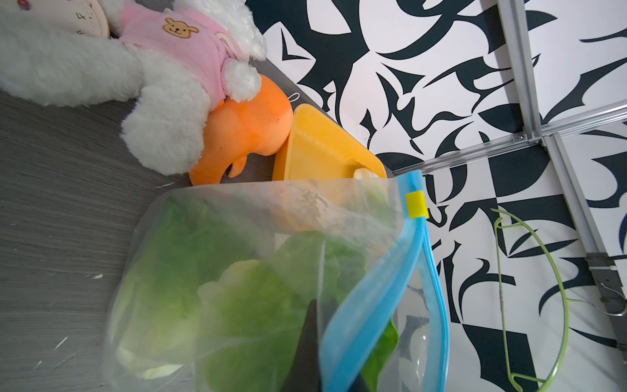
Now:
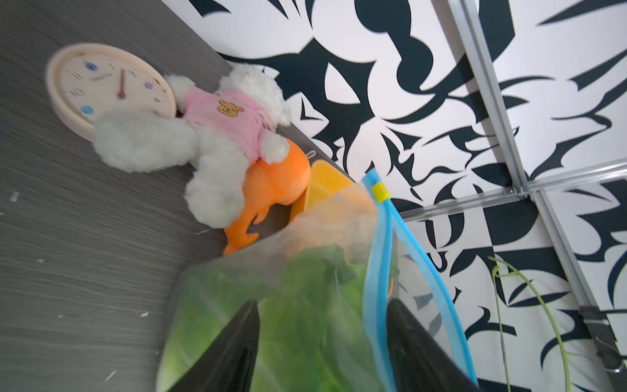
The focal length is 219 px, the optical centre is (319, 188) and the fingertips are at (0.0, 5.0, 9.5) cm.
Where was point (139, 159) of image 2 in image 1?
[47, 84]
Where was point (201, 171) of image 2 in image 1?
[142, 103]
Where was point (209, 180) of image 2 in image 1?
[150, 113]
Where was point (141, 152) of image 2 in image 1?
[47, 73]
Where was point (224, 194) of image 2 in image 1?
[171, 129]
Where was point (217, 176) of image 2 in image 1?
[162, 109]
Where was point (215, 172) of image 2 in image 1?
[159, 104]
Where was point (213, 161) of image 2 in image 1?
[157, 91]
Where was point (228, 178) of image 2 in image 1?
[177, 111]
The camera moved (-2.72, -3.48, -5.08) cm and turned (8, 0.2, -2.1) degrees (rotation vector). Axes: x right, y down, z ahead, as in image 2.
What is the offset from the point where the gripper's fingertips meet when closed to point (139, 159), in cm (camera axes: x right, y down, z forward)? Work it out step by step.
Match in image 1: (47, 84)
Lens distortion: small
Without the rotation = (47, 84) rotated by (-8, -0.2, 2.1) degrees = (64, 110)
Shift in x = 64 − 139 = -75 px
Pixels from centre = 64 − 319 = -255 px
Depth = (focal length × move right − pixels from centre × move ahead) / shift = (219 × (-2.72) − (-255) × (-5.08)) / (-75) = (-595.68 − 1295.4) / (-75) = -1891.08 / (-75) = 25.2 cm
Right of the camera ≈ -20.7 cm
Down from the camera ≈ -3.1 cm
Offset = (right, down, depth) − fingertips = (-20.7, -3.1, 25.2) − (0.0, 5.0, 9.5) = (-20.7, -8.1, 15.7) cm
Would closing now pinch that exact spot? no
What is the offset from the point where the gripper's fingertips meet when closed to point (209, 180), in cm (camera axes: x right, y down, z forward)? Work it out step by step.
Match in image 1: (150, 113)
Lens distortion: small
Without the rotation = (150, 113) rotated by (-8, -0.2, 2.1) degrees = (158, 140)
Shift in x = 158 − 209 = -51 px
Pixels from centre = 158 − 319 = -161 px
Depth = (focal length × move right − pixels from centre × move ahead) / shift = (219 × (-2.72) − (-161) × (-5.08)) / (-51) = (-595.68 − 817.88) / (-51) = -1413.56 / (-51) = 27.7 cm
Right of the camera = (x − centre x) × depth / focal length = (209 − 319) × 27.7 / 219 = -13.9 cm
Down from the camera = (y − centre y) × depth / focal length = (180 − 188) × 27.7 / 219 = -1.0 cm
Offset = (right, down, depth) − fingertips = (-13.9, -1.0, 27.7) − (0.0, 5.0, 9.5) = (-13.9, -6.0, 18.2) cm
Would closing now pinch that exact spot? no
